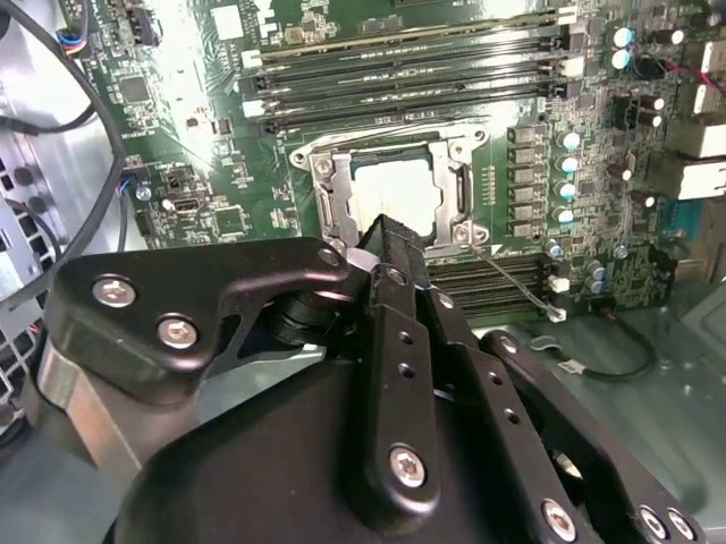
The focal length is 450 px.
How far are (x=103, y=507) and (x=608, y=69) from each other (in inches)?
12.62

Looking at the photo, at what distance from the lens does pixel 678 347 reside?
0.753 ft

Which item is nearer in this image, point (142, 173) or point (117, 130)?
point (117, 130)

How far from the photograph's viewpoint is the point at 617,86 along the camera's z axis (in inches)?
8.80

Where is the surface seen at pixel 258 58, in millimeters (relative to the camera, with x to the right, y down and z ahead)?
(-46, -94, 200)

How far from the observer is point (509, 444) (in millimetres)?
78

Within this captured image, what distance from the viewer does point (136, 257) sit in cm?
8.2

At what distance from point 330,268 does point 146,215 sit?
0.597ft

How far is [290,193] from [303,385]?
18.0 centimetres

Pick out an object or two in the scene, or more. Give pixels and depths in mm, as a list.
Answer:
- cpu [394,193]: 239 mm

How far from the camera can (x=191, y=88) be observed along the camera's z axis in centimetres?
22.3

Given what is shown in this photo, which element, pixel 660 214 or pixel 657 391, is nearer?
pixel 657 391

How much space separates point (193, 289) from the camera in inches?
3.23

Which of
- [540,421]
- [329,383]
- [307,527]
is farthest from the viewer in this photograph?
[540,421]

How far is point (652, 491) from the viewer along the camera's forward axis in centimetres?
9.0

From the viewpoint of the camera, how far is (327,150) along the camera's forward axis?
0.769 ft

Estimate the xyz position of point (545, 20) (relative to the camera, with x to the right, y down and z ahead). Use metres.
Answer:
(0.085, -0.115, 0.206)

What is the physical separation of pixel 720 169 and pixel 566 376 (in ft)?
0.416
